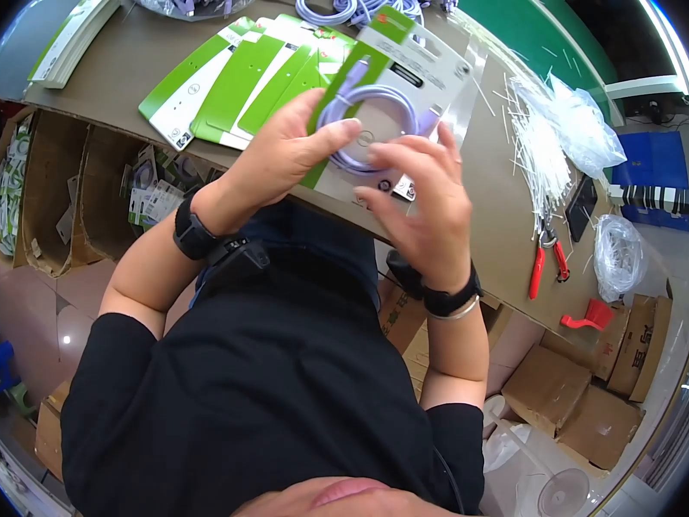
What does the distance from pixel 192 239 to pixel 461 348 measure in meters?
0.303

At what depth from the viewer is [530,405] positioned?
3.759 ft

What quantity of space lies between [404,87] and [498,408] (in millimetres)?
1996

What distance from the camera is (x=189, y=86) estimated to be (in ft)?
0.713

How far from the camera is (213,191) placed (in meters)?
0.188

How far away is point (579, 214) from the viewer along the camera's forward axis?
36.9 cm

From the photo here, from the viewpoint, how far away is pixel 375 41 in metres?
0.155

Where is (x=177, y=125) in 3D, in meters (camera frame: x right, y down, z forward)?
(-0.185, -0.150, 0.224)

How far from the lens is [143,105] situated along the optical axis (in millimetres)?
205

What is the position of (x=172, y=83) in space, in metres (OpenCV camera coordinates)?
(-0.200, -0.208, 0.209)

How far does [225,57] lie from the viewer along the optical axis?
0.219 meters

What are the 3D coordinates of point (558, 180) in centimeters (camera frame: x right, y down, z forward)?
(37.0, -13.5, 33.0)

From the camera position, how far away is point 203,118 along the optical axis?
22.8cm

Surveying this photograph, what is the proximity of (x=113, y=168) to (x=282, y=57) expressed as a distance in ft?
2.136

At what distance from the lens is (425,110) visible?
0.192 metres

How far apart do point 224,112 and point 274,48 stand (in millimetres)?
99
